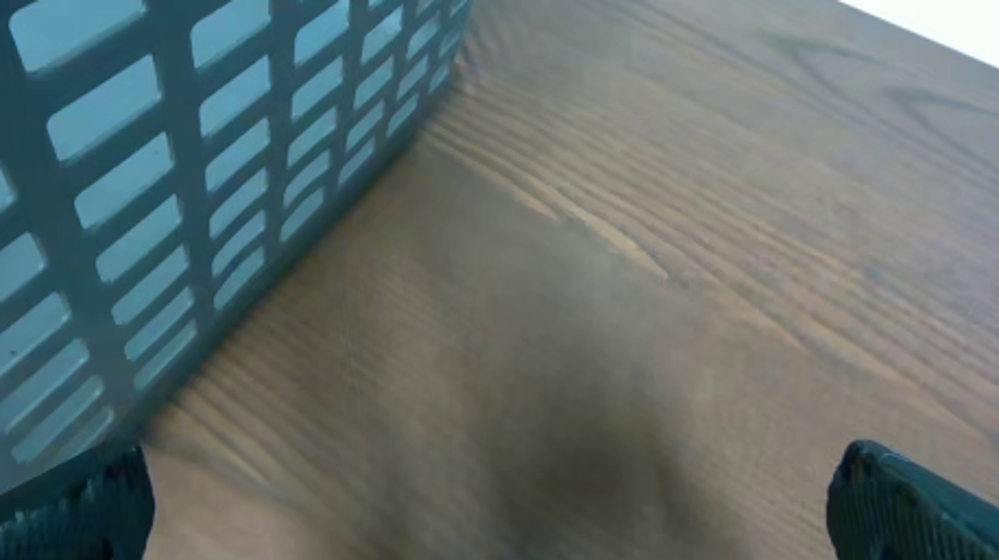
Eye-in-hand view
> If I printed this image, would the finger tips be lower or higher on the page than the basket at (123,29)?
In the image, the finger tips appear lower than the basket at (123,29).
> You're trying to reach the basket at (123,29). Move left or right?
The answer is left.
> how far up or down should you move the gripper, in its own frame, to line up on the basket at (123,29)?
Go 48 mm up.
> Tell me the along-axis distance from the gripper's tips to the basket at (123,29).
About 64 mm.
